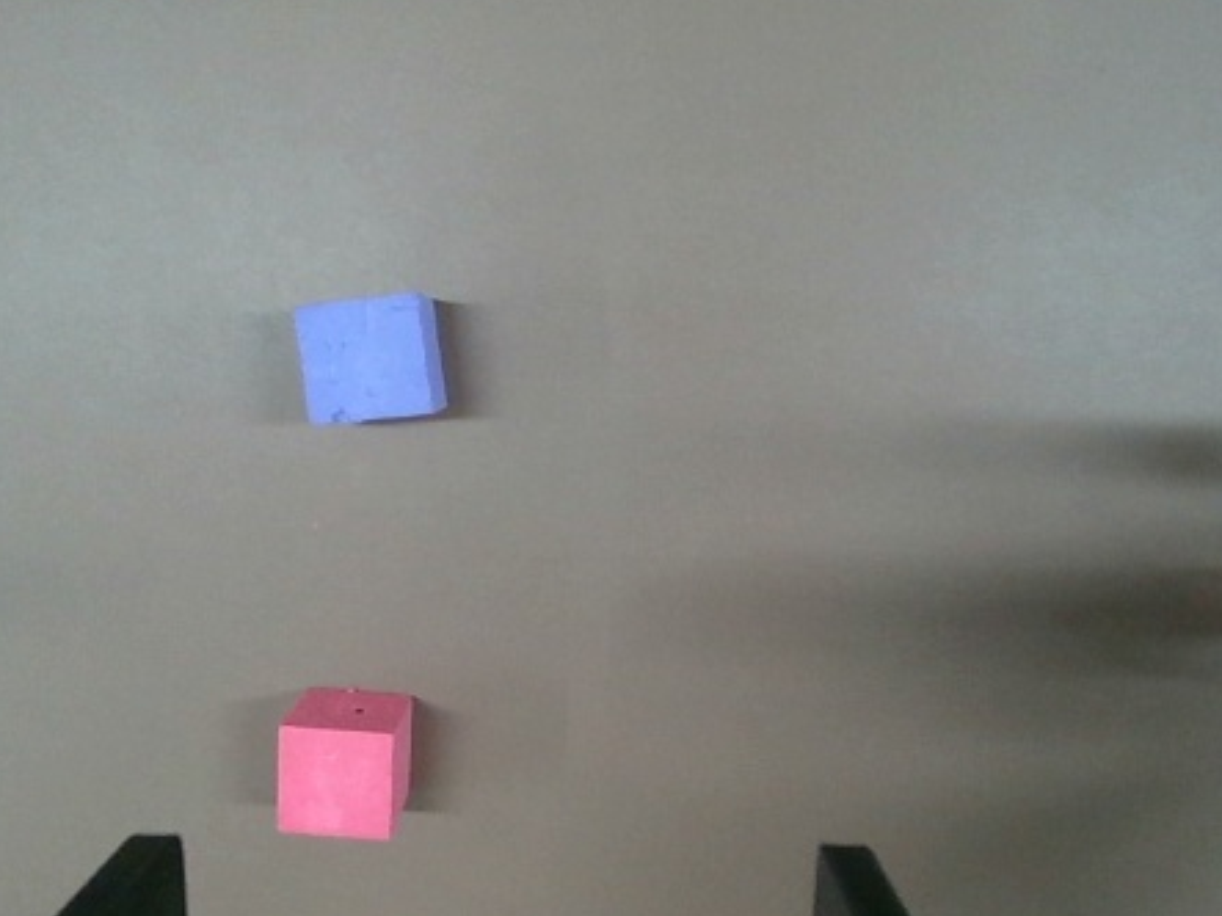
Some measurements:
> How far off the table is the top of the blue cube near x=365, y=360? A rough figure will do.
2 inches.
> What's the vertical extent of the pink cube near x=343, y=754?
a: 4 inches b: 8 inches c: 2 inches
c
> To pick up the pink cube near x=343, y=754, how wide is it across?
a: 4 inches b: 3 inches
b
